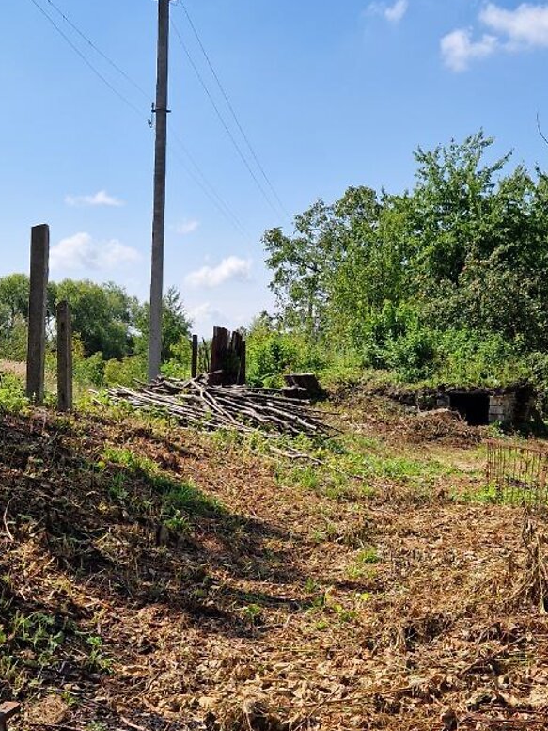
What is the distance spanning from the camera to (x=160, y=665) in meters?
4.96

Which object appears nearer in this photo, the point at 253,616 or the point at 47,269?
the point at 253,616

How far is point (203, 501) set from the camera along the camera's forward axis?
9.02 m

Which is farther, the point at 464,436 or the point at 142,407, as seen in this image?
the point at 464,436

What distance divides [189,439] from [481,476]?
16.1ft

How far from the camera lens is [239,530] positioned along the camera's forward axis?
843cm

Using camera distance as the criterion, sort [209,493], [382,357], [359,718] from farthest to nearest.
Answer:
1. [382,357]
2. [209,493]
3. [359,718]

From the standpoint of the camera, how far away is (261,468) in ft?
40.0

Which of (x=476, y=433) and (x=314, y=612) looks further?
(x=476, y=433)

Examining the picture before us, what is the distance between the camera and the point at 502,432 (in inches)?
804

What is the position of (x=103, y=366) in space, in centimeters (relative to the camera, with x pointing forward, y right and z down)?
(3110, -635, 16)

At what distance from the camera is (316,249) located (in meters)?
58.8

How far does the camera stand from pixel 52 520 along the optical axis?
678 centimetres

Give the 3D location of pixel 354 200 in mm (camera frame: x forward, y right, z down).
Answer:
(54944, 5393, -10552)

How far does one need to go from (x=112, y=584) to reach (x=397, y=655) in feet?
7.66

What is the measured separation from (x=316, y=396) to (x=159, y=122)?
24.2 feet

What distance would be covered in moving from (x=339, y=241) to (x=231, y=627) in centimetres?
5021

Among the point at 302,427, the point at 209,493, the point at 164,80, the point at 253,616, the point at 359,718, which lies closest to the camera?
the point at 359,718

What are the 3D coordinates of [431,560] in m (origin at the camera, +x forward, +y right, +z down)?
(7.53, 1.51, 1.87)

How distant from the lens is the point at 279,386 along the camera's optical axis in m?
22.3

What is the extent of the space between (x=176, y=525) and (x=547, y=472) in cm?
681

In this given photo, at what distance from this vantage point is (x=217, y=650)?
526cm

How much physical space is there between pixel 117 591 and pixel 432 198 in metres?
29.8
